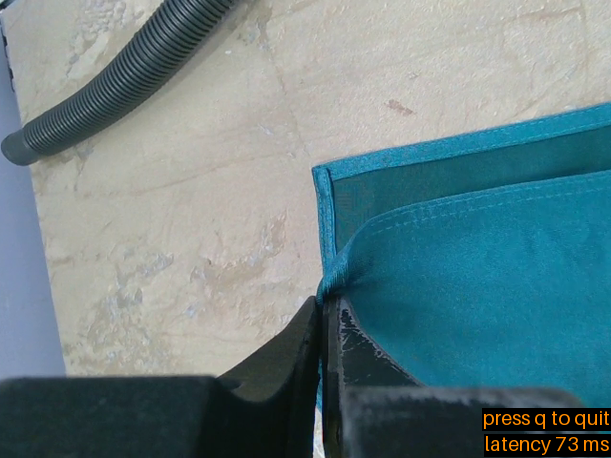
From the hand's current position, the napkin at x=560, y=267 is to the right.
